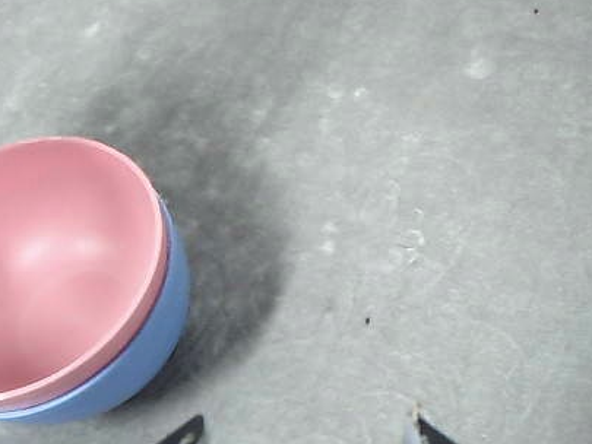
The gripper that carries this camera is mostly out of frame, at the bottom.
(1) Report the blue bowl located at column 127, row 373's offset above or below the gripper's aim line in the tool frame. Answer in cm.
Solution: The TCP, moving up or down in the tool frame to center on the blue bowl located at column 127, row 373, needs to go 6.8 cm down.
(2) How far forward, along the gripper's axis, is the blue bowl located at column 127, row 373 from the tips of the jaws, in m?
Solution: 0.158 m from the fingertips.
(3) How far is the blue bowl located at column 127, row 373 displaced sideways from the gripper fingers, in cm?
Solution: 8.2 cm left to line up with the blue bowl located at column 127, row 373.
